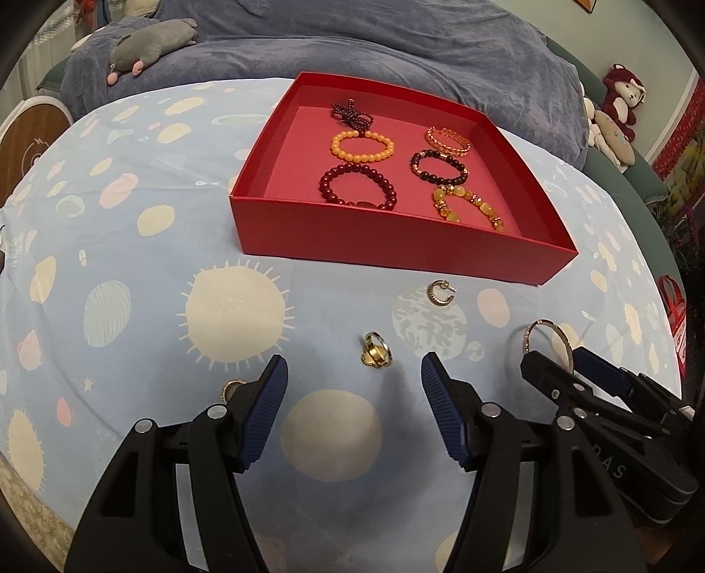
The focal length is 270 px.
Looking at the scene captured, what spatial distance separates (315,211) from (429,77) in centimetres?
86.2

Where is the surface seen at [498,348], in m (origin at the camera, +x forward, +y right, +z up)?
(0.160, 0.097, -0.042)

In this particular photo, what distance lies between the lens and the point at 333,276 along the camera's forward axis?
16.5cm

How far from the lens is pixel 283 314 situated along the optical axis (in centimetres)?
14.7

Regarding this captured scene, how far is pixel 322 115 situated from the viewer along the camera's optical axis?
26.9cm

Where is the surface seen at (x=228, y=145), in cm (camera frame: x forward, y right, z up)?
(21.8, -12.1, 13.7)

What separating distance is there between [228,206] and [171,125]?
0.198 meters

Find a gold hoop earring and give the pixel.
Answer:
(441,292)

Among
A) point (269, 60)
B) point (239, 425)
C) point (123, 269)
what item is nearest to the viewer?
point (239, 425)

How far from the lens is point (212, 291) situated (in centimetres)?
14.5

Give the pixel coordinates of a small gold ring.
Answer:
(376, 355)

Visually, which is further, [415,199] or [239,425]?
[415,199]

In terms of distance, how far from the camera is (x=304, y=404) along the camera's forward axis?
0.125 m

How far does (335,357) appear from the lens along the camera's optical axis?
0.140 meters

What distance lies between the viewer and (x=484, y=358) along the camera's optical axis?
6.08 inches

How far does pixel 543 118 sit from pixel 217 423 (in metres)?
1.267

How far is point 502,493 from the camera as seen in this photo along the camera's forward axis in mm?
42

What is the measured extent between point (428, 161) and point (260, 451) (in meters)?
0.282

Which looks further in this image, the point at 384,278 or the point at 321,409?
the point at 384,278
